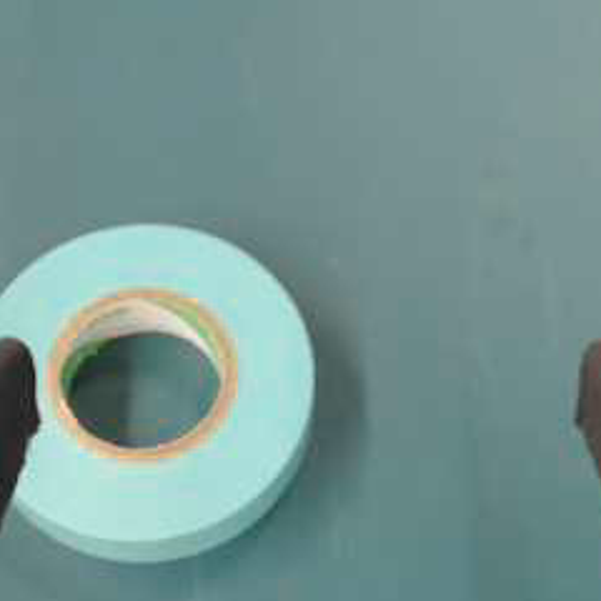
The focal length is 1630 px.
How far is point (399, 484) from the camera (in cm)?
25.7
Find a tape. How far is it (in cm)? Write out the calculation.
Location: (169, 499)
Edge pixels: (117, 230), (193, 552)
Size in pixels = √((193 - 117)² + (552 - 230)²) = 331 px
Actual size ≈ 5.4 cm
Depth = focal length × actual size / size in pixels = 1630 × 5.4 / 331 = 26.6 cm
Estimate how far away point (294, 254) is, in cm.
27.5
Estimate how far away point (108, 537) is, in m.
0.242
